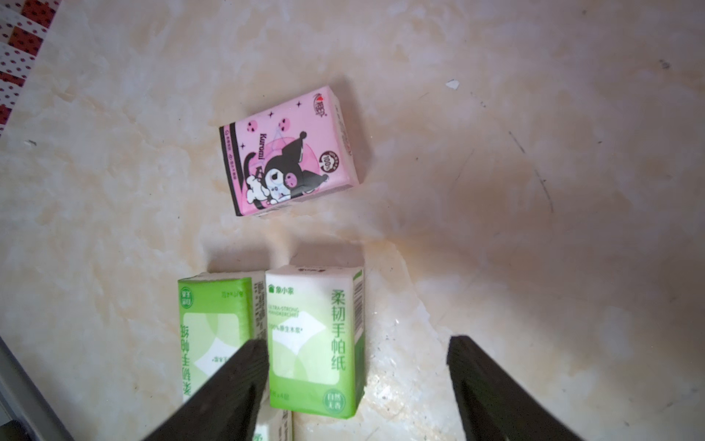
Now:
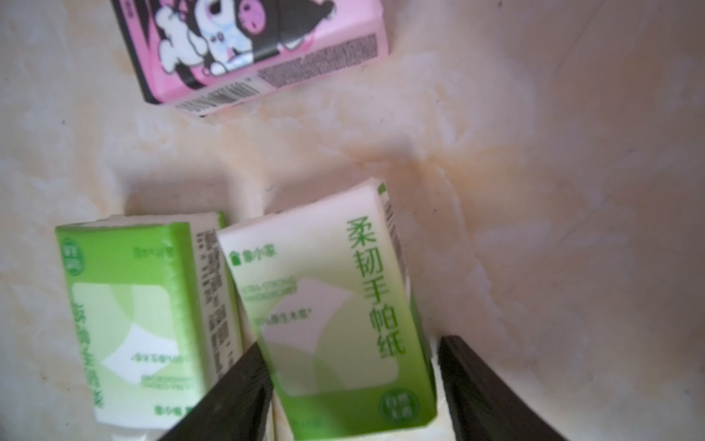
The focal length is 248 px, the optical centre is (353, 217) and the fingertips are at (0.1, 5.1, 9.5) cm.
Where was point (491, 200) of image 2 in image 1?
[423, 262]
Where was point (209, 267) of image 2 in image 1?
[259, 304]
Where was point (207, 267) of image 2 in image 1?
[258, 304]
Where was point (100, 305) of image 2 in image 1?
[198, 326]
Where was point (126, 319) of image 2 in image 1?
[212, 335]
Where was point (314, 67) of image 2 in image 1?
[320, 194]
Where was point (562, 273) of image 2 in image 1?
[471, 308]
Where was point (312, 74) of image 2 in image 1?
[320, 196]
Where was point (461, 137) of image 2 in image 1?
[403, 226]
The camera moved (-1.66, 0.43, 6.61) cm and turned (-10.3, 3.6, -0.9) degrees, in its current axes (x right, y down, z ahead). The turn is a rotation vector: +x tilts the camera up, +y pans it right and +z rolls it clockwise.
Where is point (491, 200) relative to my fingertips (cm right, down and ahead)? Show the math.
Match in image 1: (423, 262)
Lens distortion: small
With the camera's turn undone = (423, 262) rotated by (10.3, -3.6, 0.9) degrees = (405, 218)
Shift in x = 405 − 491 = -86 px
Pixels from centre = 405 − 353 = 52 px
Depth = (focal length × move right − pixels from centre × move ahead) ÷ shift = (248 × (-1.66) − 52 × 6.61) ÷ (-86) = (-411.68 − 343.72) ÷ (-86) = -755.4 ÷ (-86) = 8.8 cm
Right of the camera = (x − centre x) × depth ÷ focal length = (491 − 353) × 8.8 ÷ 248 = 4.9 cm
Down from the camera = (y − centre y) × depth ÷ focal length = (200 − 217) × 8.8 ÷ 248 = -0.6 cm
From the fingertips = (right, down, depth) − fingertips = (4.9, -0.6, 8.8) − (0.1, 5.1, 9.5) = (4.8, -5.7, -0.7) cm
Is that point where the fingertips would close? no
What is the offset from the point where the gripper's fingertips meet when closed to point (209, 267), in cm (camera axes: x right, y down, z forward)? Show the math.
Match in image 1: (259, 304)
Lens distortion: small
With the camera's turn undone = (259, 304) rotated by (10.3, -3.6, 0.9) degrees = (244, 256)
Shift in x = 244 − 209 = 35 px
Pixels from centre = 244 − 353 = -109 px
Depth = (focal length × move right − pixels from centre × move ahead) ÷ shift = (248 × (-1.66) − (-109) × 6.61) ÷ 35 = (-411.68 − (-720.49)) ÷ 35 = 308.81 ÷ 35 = 8.8 cm
Right of the camera ≈ -5.1 cm
Down from the camera ≈ 1.6 cm
From the fingertips = (right, down, depth) − fingertips = (-5.1, 1.6, 8.8) − (0.1, 5.1, 9.5) = (-5.2, -3.5, -0.7) cm
Is that point where the fingertips would close? no
